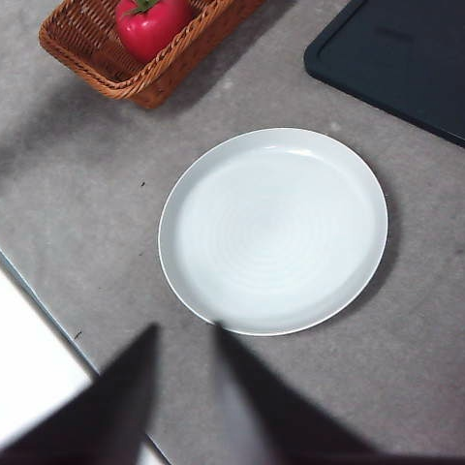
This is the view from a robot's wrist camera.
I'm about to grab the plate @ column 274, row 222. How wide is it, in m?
0.183

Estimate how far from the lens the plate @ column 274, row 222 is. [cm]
36.9

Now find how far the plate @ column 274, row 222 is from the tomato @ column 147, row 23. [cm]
24.1

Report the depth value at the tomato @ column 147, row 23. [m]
0.439

